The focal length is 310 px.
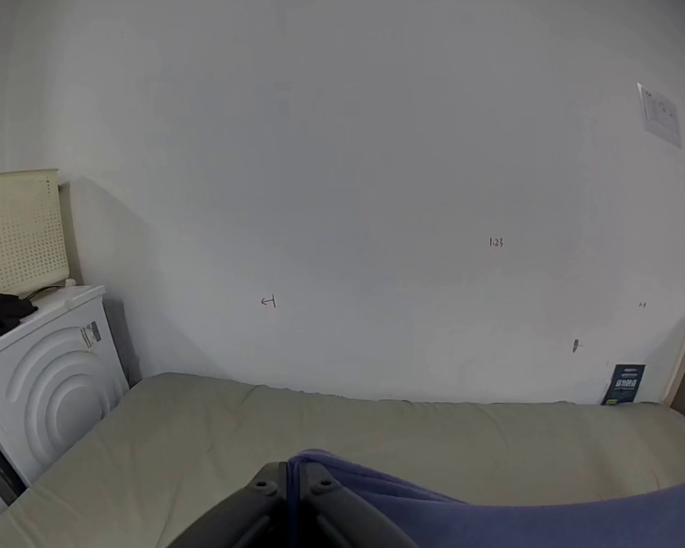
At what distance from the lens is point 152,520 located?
391 millimetres

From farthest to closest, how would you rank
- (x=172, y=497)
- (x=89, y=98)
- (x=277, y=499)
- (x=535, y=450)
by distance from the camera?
(x=89, y=98), (x=535, y=450), (x=172, y=497), (x=277, y=499)

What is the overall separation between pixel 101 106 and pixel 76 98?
0.613ft

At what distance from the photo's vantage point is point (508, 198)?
76.2cm

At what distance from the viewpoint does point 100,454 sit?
52.5cm

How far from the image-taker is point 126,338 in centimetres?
104.9

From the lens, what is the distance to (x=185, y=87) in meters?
0.785

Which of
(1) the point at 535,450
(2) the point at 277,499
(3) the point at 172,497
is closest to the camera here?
(2) the point at 277,499

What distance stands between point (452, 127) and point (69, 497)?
1.292 m

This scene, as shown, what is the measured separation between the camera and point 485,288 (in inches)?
32.42

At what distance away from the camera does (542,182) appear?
2.418 feet

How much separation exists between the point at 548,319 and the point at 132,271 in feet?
4.565

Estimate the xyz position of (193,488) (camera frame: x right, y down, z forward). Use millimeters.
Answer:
(-304, 445, 493)

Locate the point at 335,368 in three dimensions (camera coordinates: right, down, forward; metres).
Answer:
(-0.018, 0.293, 0.938)

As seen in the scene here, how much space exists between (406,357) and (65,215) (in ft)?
4.713

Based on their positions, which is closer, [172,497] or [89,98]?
[172,497]

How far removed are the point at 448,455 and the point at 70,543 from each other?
865 mm

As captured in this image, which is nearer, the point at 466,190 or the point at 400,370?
the point at 466,190

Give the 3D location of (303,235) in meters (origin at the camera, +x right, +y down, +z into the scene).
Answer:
(-0.105, -0.108, 0.858)

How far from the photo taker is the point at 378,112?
757 mm

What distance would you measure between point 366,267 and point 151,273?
28.74 inches

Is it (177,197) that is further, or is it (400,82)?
(177,197)

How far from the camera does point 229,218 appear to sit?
87.3 centimetres
